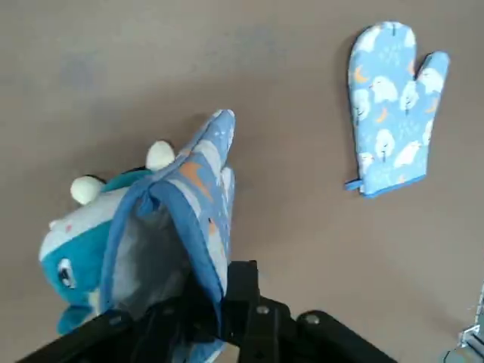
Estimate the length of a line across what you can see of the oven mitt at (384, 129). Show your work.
True size ~ 25.6 cm
Endpoints: (371, 197), (406, 26)
Apparent size = sqrt((406 - 371)**2 + (197 - 26)**2) = 175 px
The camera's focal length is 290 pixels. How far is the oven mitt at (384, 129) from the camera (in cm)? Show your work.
Distance from the camera = focal length * true size / apparent size = 290 * 25.6 / 175 = 42.4 cm
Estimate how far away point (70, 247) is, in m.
0.239
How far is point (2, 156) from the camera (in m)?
0.338
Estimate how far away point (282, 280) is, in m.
0.533
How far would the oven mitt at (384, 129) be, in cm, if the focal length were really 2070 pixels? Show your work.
Distance from the camera = focal length * true size / apparent size = 2070 * 25.6 / 175 = 302.8 cm
